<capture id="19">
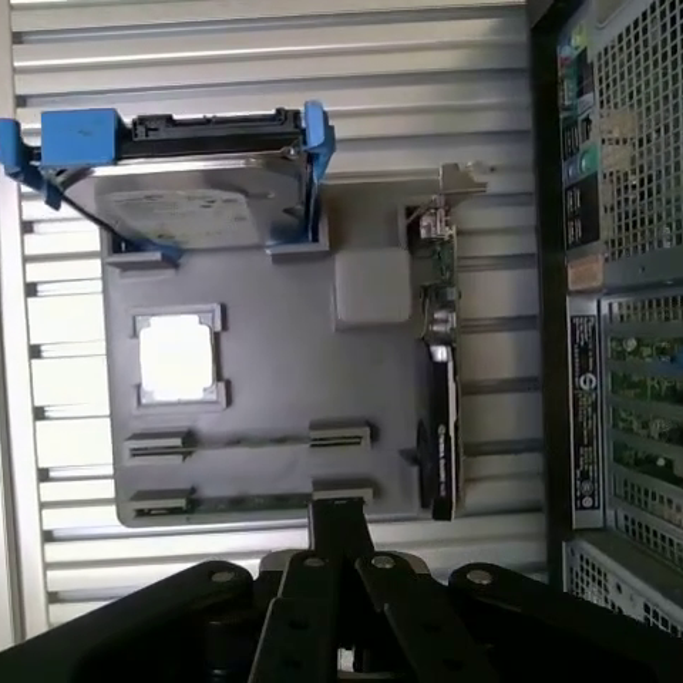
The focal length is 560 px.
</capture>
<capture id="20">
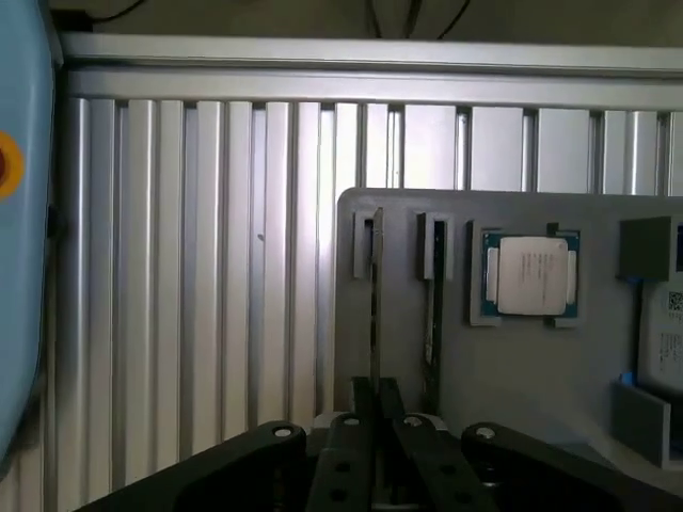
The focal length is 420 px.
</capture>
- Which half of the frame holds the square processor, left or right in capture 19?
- left
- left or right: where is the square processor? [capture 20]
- right
